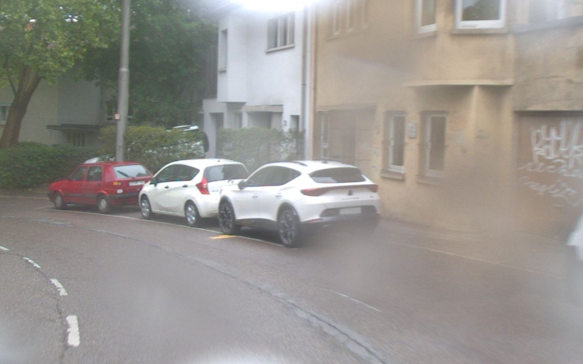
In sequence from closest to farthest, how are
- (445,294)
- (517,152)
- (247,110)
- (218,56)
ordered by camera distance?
(445,294)
(517,152)
(247,110)
(218,56)

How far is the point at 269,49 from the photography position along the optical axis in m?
25.2

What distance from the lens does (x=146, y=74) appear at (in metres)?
37.2

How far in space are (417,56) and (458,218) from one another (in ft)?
10.8

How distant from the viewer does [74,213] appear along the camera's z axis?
22466mm

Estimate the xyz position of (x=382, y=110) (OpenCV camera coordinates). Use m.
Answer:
(2.18, -1.63, 18.12)

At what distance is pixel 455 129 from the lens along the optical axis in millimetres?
15252

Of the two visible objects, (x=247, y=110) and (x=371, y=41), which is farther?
(x=247, y=110)

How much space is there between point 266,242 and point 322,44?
325 inches

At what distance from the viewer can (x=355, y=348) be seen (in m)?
6.42

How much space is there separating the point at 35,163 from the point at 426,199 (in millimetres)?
20333

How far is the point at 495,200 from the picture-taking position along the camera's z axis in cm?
1478

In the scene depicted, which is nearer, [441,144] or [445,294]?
[445,294]

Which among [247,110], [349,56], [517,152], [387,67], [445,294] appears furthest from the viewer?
[247,110]

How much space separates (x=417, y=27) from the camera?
15.8 meters

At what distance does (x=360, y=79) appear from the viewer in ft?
62.9

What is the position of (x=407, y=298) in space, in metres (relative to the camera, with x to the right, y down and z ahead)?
(1.35, 1.29, 8.81)

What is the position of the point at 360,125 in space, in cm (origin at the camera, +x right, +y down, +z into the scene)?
(168, -131, 1842)

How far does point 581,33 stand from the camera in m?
12.5

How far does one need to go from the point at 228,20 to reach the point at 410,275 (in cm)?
1904

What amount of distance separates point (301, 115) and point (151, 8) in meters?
14.2

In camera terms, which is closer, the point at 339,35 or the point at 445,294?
the point at 445,294

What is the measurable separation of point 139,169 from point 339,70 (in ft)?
21.4
